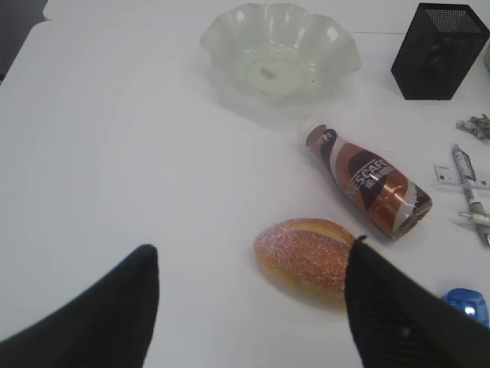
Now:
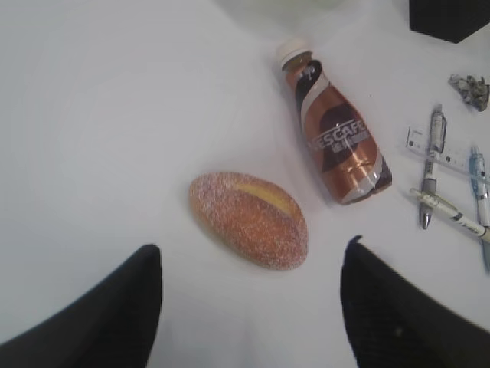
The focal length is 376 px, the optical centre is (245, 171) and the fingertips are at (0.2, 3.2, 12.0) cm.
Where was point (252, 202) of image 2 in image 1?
[307, 234]
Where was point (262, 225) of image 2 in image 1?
[322, 250]
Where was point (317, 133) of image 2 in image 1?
[349, 179]
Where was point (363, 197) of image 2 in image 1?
[409, 222]
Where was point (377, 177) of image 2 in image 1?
[414, 198]
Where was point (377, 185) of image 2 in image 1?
[416, 205]
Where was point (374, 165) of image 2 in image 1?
[407, 190]
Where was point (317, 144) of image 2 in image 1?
[352, 188]
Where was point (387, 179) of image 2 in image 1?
[424, 198]
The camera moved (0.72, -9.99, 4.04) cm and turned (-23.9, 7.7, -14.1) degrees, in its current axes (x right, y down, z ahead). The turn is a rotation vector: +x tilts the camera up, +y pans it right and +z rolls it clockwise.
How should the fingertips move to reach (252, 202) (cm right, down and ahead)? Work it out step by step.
Same point in image 1: (307, 234)
Lens distortion: small
Corrected for the turn = (307, 234) rotated by (23.9, -7.7, 14.1) degrees = (258, 83)
Shift in y = 83 - 202 = -119 px
Pixels from centre = 83 - 171 = -88 px
Depth = (focal length * move down - pixels from centre * move ahead) / shift = (376 * (-9.99) - (-88) * 4.04) / (-119) = (-3756.24 - (-355.52)) / (-119) = -3400.72 / (-119) = 28.6 cm
Right of the camera = (x - centre x) * depth / focal length = (252 - 245) * 28.6 / 376 = 0.5 cm
Down from the camera = (y - centre y) * depth / focal length = (202 - 171) * 28.6 / 376 = 2.4 cm
Offset = (right, down, depth) - fingertips = (0.5, 2.4, 28.6) - (0.2, 3.2, 12.0) = (0.3, -0.8, 16.6) cm
Between the fingers? no
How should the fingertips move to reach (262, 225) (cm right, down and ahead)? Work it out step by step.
Same point in image 1: (322, 250)
Lens distortion: small
Corrected for the turn = (322, 250) rotated by (23.9, -7.7, 14.1) degrees = (268, 102)
Shift in y = 102 - 225 = -123 px
Pixels from centre = 102 - 171 = -69 px
Depth = (focal length * move down - pixels from centre * move ahead) / shift = (376 * (-9.99) - (-69) * 4.04) / (-123) = (-3756.24 - (-278.76)) / (-123) = -3477.48 / (-123) = 28.3 cm
Right of the camera = (x - centre x) * depth / focal length = (262 - 245) * 28.3 / 376 = 1.3 cm
Down from the camera = (y - centre y) * depth / focal length = (225 - 171) * 28.3 / 376 = 4.1 cm
Offset = (right, down, depth) - fingertips = (1.3, 4.1, 28.3) - (0.2, 3.2, 12.0) = (1.1, 0.9, 16.3) cm
Between the fingers? no
